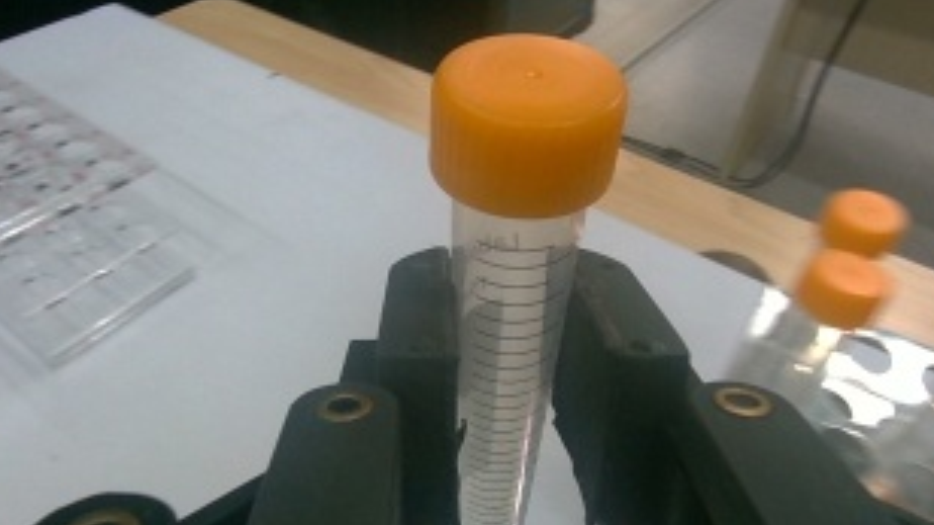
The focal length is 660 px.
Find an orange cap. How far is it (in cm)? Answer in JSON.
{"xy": [526, 89], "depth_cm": 6.4}
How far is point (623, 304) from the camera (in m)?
0.086
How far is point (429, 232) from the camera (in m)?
0.374
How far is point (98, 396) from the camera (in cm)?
29.1
